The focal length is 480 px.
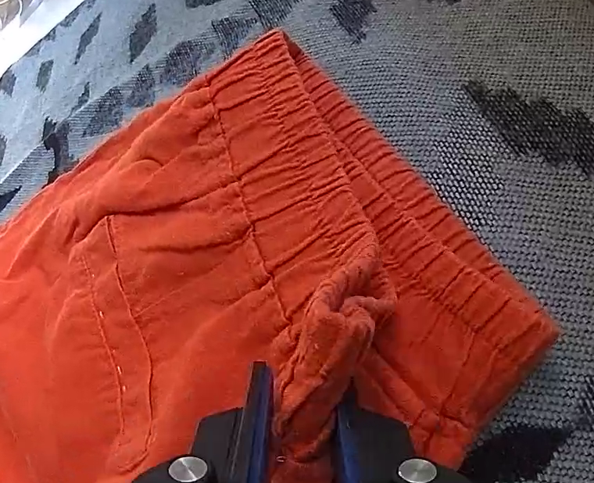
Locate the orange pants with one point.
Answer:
[154, 288]

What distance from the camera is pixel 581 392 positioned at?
0.12m

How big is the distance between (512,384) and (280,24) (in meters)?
0.22

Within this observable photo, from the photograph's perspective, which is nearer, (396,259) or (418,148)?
(396,259)

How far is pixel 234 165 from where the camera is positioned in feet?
0.58

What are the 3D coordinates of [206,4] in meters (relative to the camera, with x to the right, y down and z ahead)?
(-0.062, -0.165, 0.302)

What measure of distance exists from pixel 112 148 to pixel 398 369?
0.647ft

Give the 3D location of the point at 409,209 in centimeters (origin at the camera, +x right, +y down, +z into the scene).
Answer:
(3.5, -1.0, 14.6)

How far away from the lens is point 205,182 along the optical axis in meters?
0.18

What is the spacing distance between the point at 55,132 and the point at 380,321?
0.30m

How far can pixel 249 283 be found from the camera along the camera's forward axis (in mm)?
151

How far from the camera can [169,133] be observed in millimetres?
198

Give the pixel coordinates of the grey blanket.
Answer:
(567, 70)

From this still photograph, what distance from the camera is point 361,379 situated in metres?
0.12

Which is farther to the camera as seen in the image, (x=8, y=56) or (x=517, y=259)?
(x=8, y=56)

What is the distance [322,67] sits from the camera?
0.21m

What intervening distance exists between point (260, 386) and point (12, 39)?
2.871ft

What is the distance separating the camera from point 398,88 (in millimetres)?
190

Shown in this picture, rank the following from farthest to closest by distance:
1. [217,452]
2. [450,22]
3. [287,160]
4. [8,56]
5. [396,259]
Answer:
1. [8,56]
2. [450,22]
3. [287,160]
4. [396,259]
5. [217,452]
